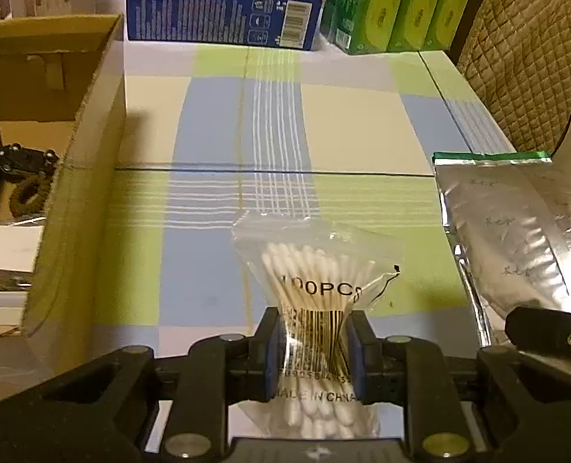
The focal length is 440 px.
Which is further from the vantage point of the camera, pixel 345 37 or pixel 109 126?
pixel 345 37

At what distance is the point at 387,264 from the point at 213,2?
1.721 feet

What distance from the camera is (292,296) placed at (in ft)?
0.505

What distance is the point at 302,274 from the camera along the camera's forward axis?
160 millimetres

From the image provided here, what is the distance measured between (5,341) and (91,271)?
0.492 feet

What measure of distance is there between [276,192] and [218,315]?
14.9cm

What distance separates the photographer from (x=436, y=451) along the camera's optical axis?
0.189 ft

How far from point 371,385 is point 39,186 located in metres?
0.379

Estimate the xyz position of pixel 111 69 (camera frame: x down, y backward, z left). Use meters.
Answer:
(-0.139, -0.345, 0.154)

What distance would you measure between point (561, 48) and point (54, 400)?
1071 mm

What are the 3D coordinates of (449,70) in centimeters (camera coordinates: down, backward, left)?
(-27.4, -68.0, -27.7)

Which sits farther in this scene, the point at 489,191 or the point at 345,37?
the point at 345,37

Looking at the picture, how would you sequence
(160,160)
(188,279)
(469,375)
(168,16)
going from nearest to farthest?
(469,375) → (188,279) → (160,160) → (168,16)

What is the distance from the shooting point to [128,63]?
541 mm

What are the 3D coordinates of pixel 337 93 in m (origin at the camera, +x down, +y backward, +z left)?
(-0.186, -0.570, -0.068)

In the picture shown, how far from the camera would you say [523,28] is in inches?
29.31

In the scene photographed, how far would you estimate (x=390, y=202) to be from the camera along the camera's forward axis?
450 millimetres

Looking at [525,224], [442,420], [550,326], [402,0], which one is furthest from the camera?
[402,0]

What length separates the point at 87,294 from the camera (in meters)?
0.298

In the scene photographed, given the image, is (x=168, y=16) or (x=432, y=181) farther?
(x=168, y=16)

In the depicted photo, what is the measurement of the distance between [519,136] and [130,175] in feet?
3.024

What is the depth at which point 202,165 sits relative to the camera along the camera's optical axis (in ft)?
1.449

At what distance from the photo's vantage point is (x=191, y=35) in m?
0.588
